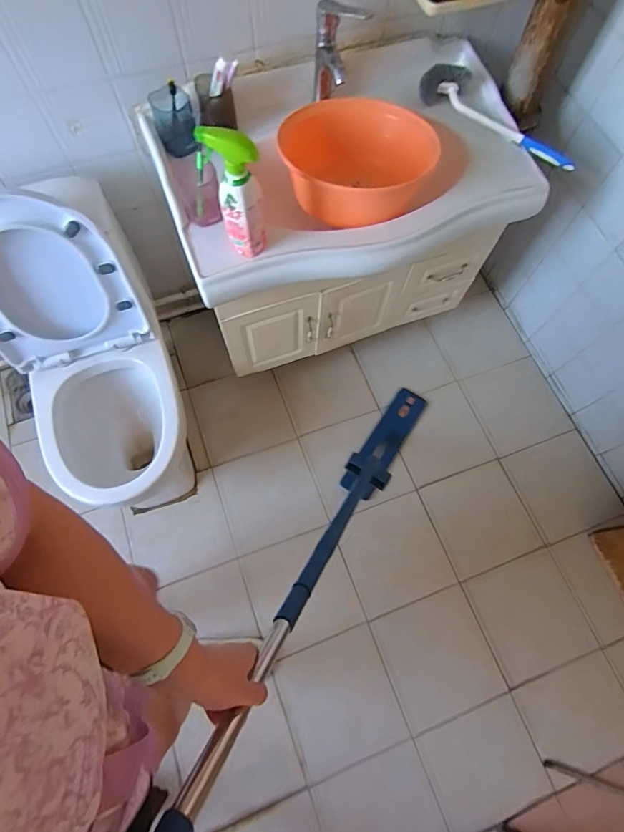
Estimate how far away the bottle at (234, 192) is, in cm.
75.1
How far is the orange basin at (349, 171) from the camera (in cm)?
91.0
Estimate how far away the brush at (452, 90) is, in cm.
97.7
